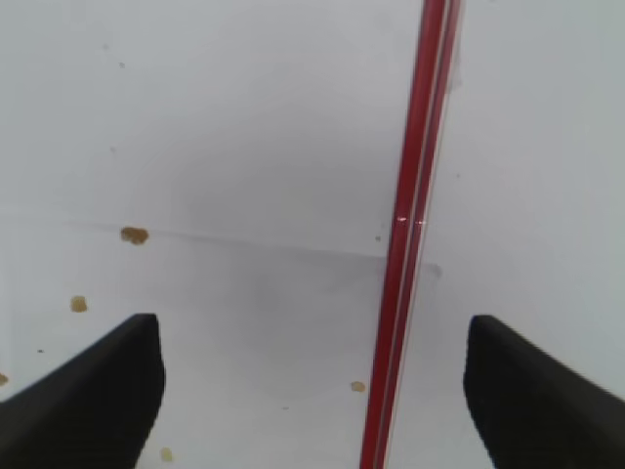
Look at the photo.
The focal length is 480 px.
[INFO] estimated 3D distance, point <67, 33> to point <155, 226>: 0.064 metres
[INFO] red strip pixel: <410, 225>
